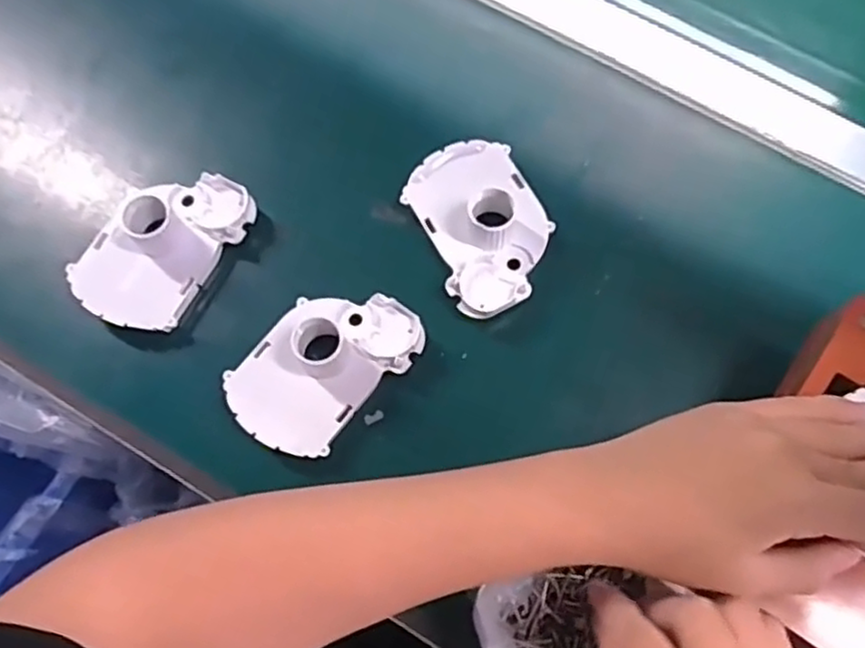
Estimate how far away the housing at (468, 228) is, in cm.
39.6
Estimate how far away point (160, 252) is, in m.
0.382
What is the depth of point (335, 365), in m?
0.360
